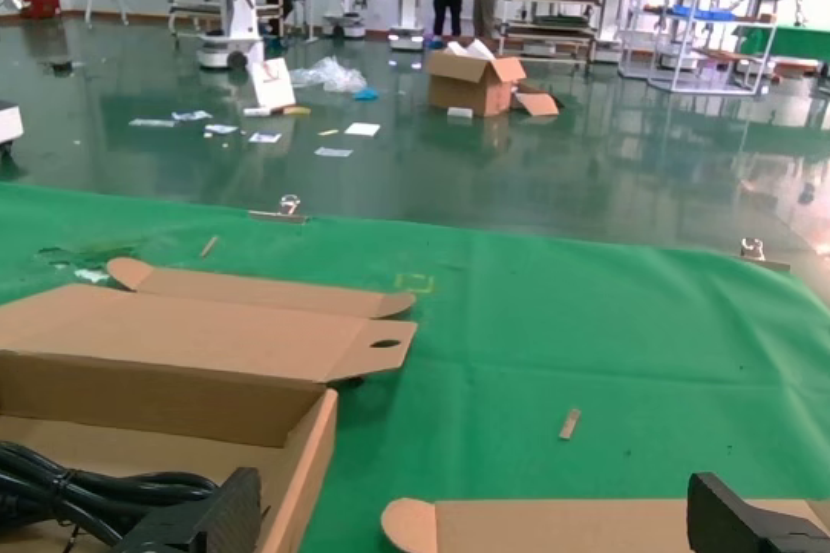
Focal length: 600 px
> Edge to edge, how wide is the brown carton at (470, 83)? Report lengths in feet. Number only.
1.1
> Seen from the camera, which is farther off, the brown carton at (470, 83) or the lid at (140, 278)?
brown carton
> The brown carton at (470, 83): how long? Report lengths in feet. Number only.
1.9
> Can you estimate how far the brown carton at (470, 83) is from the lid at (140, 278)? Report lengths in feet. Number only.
12.3
